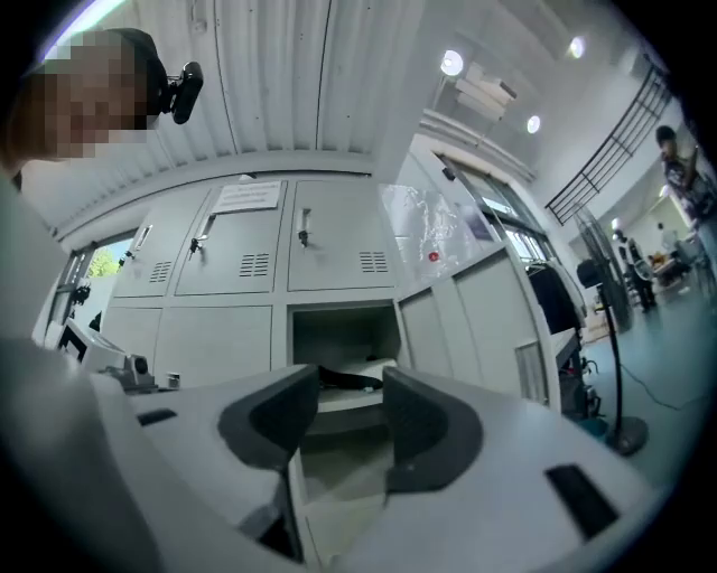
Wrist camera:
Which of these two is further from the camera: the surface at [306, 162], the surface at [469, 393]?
The surface at [306, 162] sits farther back.
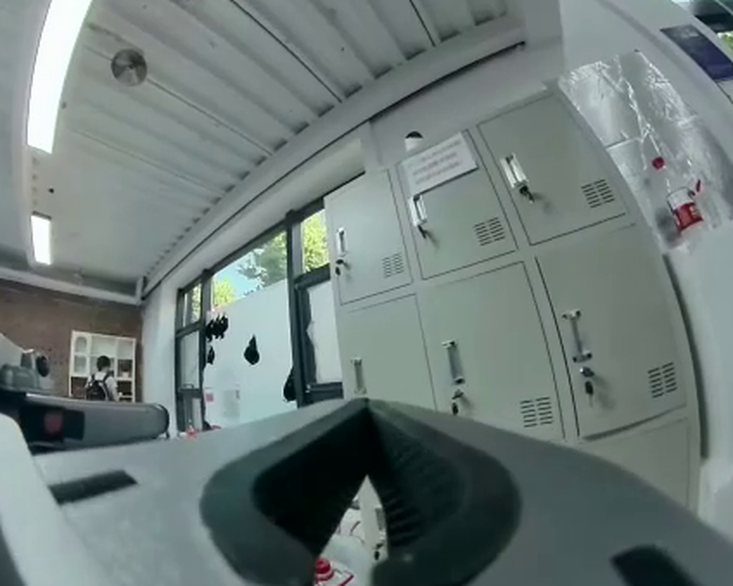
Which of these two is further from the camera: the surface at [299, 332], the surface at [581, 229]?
The surface at [299, 332] sits farther back.
